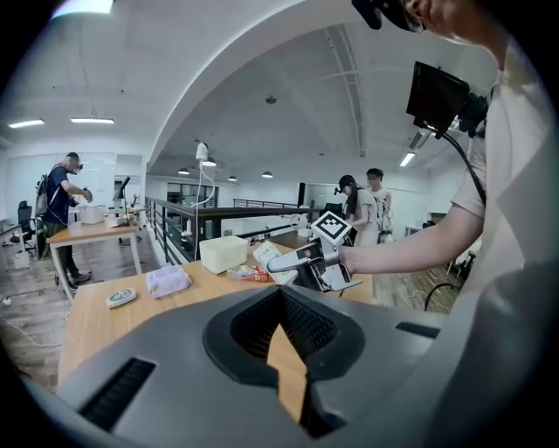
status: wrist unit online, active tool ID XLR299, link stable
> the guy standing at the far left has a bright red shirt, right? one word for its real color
Navy
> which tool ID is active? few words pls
Tool ID XLR299
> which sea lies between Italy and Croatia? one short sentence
The Adriatic Sea lies between Italy and Croatia.
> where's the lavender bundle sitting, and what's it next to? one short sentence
It's on the wooden table, next to the small oval object.
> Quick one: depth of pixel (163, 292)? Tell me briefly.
About 0.33 m.
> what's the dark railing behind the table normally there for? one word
Safety
